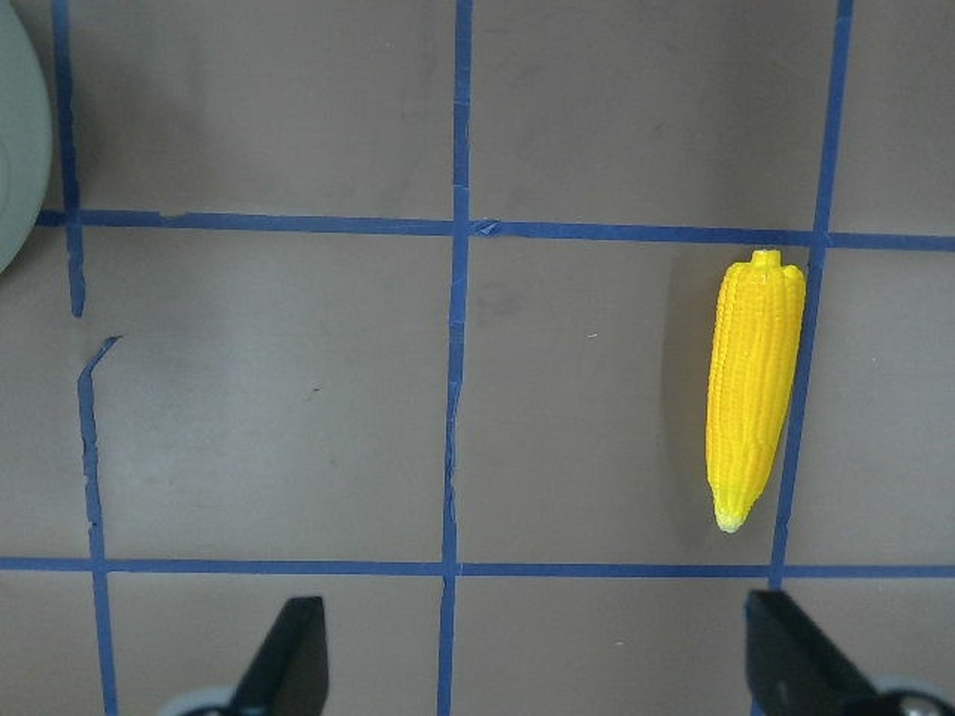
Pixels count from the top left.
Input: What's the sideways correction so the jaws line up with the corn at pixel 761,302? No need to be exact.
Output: Just about 6 inches right.
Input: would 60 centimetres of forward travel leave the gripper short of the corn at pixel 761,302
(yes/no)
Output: no
